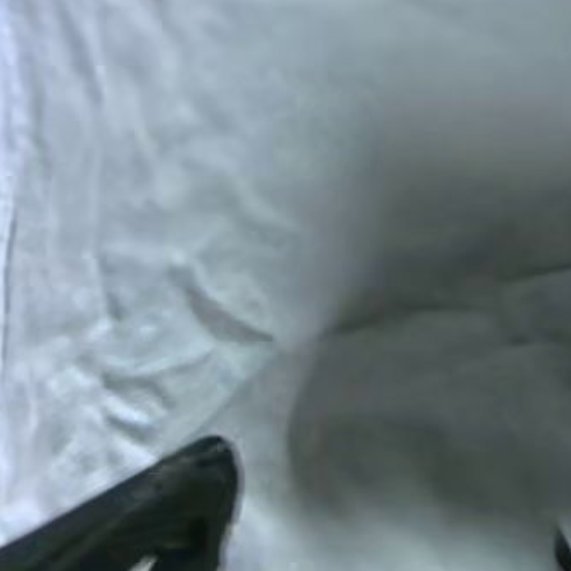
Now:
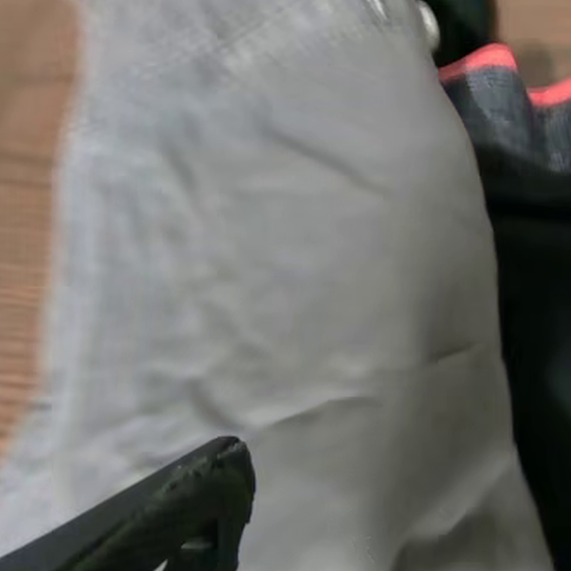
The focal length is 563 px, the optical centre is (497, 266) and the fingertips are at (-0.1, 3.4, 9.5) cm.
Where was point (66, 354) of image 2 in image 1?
out of view
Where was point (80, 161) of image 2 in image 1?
out of view
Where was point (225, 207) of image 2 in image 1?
[215, 26]
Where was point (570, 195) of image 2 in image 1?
out of view
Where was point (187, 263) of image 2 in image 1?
[157, 104]
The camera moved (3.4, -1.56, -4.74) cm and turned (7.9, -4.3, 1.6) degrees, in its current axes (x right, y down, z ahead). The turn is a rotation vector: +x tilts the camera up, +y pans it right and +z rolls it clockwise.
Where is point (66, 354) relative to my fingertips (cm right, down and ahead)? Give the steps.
In image 1: out of view, so can't triangulate
Depth ≈ 19.0 cm
Right of the camera ≈ -14.8 cm
Down from the camera ≈ 3.0 cm
Offset = (right, down, depth) − fingertips = (-14.8, 3.0, 19.0) − (-0.1, 3.4, 9.5) = (-14.7, -0.4, 9.5) cm
Between the fingers? no
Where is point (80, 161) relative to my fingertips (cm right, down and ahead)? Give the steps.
In image 1: out of view, so can't triangulate
Depth ≈ 21.6 cm
Right of the camera ≈ -16.3 cm
Down from the camera ≈ -4.1 cm
Offset = (right, down, depth) − fingertips = (-16.3, -4.1, 21.6) − (-0.1, 3.4, 9.5) = (-16.2, -7.5, 12.1) cm
Between the fingers? no
